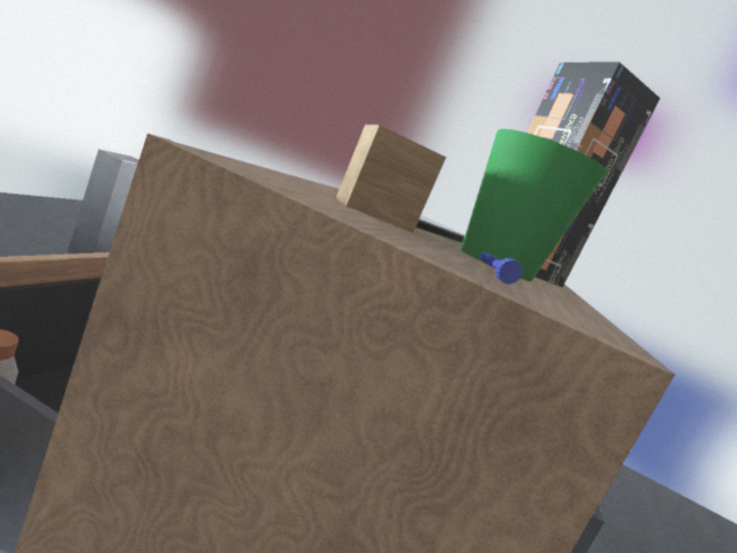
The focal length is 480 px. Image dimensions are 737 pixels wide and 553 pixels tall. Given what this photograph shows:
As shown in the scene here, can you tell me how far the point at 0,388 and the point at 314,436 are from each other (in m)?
0.249

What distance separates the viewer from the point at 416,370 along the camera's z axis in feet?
0.732

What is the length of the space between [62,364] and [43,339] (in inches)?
2.22

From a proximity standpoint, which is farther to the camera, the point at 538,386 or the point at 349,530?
the point at 349,530

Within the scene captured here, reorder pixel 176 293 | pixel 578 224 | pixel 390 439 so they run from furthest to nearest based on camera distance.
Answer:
1. pixel 578 224
2. pixel 176 293
3. pixel 390 439

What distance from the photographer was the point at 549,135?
0.452m

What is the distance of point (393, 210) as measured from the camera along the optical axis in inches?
13.66

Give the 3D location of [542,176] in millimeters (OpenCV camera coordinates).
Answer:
(122, -70, 337)

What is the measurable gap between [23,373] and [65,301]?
3.45 inches

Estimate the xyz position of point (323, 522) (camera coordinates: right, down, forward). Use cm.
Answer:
(-2.3, 12.4, 24.3)

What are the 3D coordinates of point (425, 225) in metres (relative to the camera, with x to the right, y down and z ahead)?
(0.053, -0.047, 0.444)

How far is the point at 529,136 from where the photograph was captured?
0.338 meters

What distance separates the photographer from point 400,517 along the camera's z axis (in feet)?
0.758

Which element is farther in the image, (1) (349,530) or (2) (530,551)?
(1) (349,530)

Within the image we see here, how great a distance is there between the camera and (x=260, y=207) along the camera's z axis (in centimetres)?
23.8

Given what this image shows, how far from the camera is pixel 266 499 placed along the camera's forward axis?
0.251 m

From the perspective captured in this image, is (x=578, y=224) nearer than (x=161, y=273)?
No

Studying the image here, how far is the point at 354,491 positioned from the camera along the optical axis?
0.777ft

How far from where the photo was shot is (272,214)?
23.7 cm

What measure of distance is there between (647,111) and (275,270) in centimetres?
39.7

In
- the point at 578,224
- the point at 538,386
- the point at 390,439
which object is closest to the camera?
the point at 538,386

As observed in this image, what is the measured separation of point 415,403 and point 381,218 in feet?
0.522
